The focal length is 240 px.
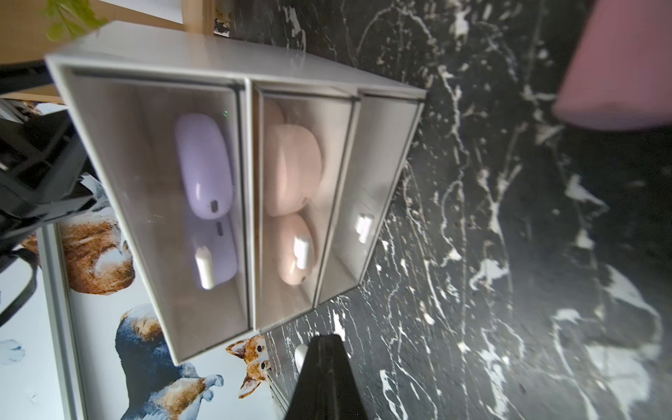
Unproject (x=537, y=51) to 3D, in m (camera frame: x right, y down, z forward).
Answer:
(0.081, -0.057, 0.089)

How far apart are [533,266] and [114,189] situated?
0.542 ft

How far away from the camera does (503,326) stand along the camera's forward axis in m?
0.116

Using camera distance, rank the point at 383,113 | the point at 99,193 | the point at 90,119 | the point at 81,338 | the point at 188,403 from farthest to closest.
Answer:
1. the point at 188,403
2. the point at 81,338
3. the point at 99,193
4. the point at 383,113
5. the point at 90,119

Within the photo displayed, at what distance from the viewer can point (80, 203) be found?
153 millimetres

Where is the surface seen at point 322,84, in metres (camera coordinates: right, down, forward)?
(-0.001, -0.049, 0.096)

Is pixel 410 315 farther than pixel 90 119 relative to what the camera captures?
Yes

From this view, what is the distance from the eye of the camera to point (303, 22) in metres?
0.221

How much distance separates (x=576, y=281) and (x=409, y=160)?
0.297 ft

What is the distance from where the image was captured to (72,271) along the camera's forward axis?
0.563 m

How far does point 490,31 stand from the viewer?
0.101 meters

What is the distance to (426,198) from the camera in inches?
5.53

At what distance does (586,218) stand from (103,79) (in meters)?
0.163

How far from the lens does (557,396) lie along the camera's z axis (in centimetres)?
10.2

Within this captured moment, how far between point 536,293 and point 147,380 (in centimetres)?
80.7

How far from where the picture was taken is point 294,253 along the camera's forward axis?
136 millimetres

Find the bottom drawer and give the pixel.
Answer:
[367, 196]

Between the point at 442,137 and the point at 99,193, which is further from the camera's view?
the point at 99,193
